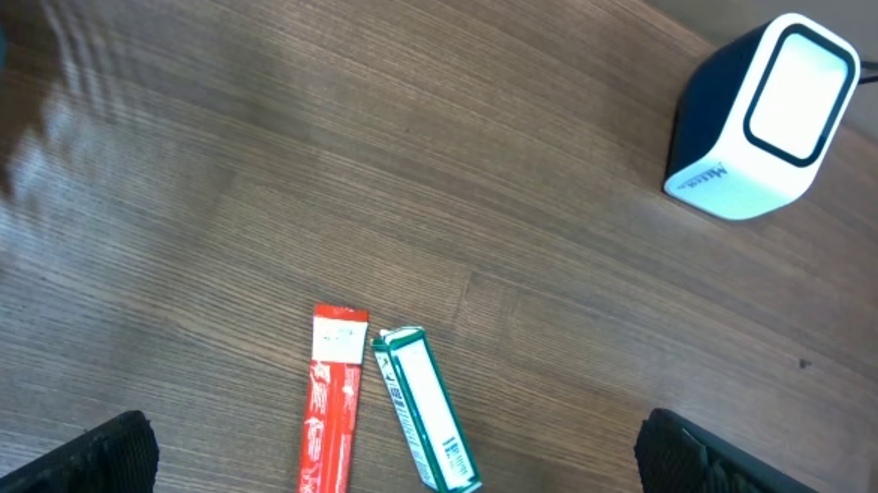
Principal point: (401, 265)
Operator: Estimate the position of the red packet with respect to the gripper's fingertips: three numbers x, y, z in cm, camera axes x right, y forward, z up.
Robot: (-3.4, 19.4, -0.1)
